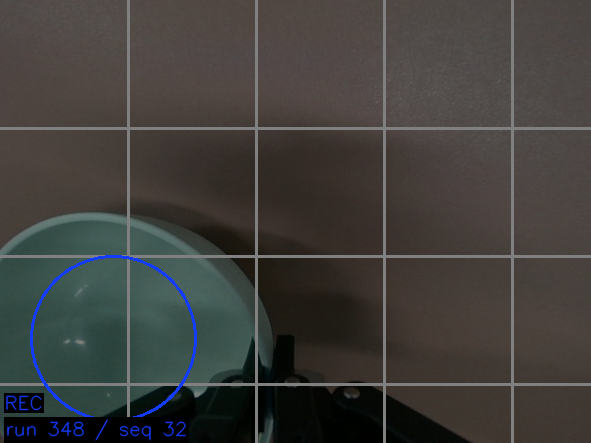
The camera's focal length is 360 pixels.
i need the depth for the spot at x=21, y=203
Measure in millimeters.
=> 187 mm
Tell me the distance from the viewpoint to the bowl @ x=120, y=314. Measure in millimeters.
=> 184 mm
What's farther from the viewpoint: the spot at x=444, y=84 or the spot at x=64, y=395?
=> the spot at x=64, y=395
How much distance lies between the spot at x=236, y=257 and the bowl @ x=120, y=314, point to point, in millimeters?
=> 70 mm
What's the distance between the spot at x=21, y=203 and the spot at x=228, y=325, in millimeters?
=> 128 mm
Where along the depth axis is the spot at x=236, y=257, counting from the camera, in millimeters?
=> 173 mm
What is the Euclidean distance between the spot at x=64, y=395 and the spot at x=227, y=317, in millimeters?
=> 85 mm
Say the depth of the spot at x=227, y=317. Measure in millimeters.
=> 179 mm
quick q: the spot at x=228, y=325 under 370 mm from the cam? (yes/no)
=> yes
